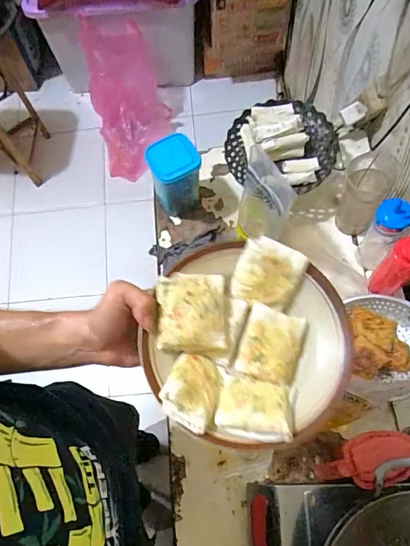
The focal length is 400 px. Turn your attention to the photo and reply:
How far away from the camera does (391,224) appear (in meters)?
0.73

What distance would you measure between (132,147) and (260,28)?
2.099ft

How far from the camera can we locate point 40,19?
5.034 feet

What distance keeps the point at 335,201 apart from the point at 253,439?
2.265 ft

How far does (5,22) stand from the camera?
5.096 feet

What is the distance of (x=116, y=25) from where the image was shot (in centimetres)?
161.5

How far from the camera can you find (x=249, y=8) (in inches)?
60.67

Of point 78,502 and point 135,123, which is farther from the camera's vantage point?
point 135,123

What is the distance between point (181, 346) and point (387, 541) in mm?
504

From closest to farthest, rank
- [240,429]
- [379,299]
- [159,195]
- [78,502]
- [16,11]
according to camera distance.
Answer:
[78,502]
[240,429]
[379,299]
[159,195]
[16,11]

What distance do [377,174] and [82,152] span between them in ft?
4.34

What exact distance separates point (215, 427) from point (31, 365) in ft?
0.68

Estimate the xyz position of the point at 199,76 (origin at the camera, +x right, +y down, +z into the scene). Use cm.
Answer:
(-3.3, -82.7, 182.3)

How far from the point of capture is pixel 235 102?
1.82 meters

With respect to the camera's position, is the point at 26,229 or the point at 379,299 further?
the point at 26,229

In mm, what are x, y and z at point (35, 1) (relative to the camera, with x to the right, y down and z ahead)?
(-600, -937, 1490)

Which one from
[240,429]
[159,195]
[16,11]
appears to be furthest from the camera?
[16,11]

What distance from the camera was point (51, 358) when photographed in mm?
401

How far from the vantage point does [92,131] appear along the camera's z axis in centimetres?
175.2

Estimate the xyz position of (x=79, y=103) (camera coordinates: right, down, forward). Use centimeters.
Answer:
(-58.8, -77.0, 192.3)

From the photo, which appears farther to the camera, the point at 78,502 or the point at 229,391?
the point at 229,391

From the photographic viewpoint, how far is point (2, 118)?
1.78m

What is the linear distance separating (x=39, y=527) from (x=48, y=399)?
7.18 inches
